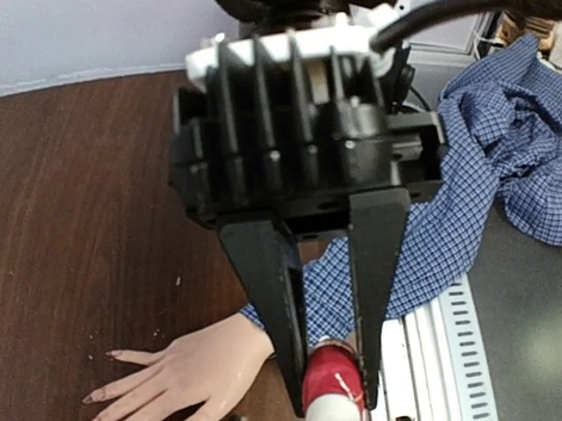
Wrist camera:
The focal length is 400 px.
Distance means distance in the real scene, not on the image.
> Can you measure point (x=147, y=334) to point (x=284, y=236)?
~29.6 cm
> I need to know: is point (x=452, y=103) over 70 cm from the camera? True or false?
False
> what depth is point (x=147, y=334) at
~37.9 cm
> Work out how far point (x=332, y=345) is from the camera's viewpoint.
~13.7 cm
